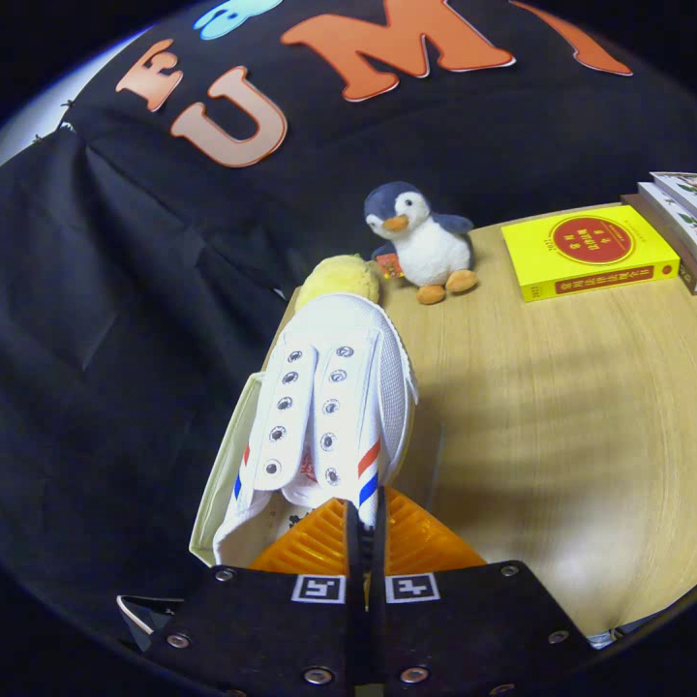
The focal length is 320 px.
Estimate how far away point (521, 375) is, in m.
0.345
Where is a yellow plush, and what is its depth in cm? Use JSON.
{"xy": [339, 281], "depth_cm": 50.0}
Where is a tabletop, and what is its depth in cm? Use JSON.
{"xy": [606, 416], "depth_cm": 25.8}
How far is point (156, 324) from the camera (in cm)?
77.0
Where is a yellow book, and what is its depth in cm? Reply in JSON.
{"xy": [589, 252], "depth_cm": 34.0}
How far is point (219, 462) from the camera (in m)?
0.316
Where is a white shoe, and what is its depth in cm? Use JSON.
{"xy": [327, 407], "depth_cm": 13.9}
